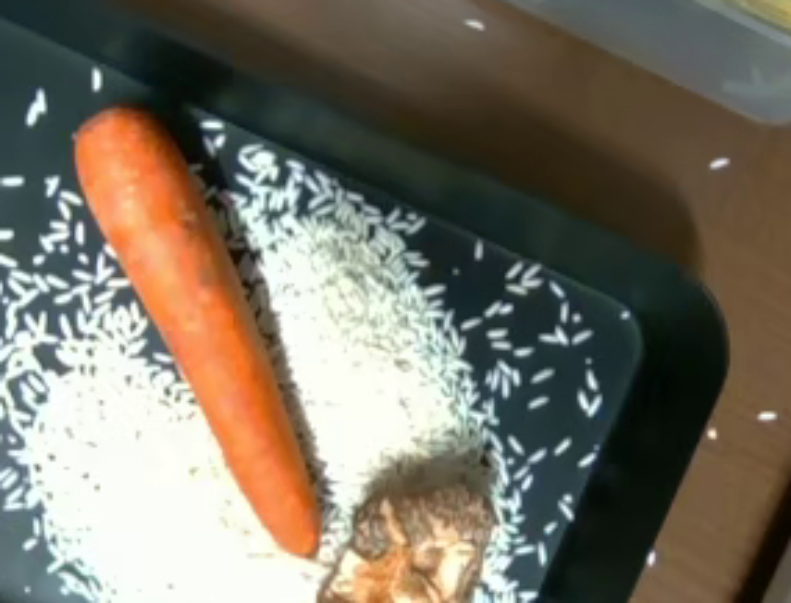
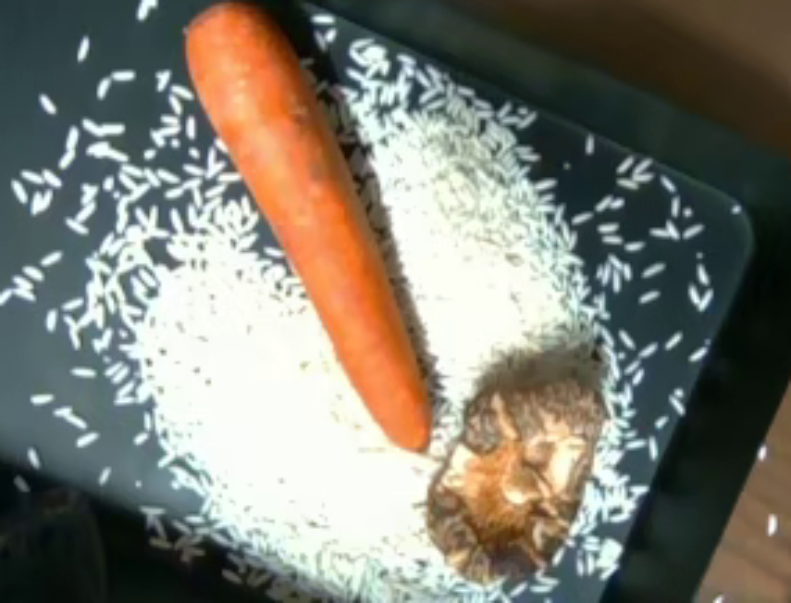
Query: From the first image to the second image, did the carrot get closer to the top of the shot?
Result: yes
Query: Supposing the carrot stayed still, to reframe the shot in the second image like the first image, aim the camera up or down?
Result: up
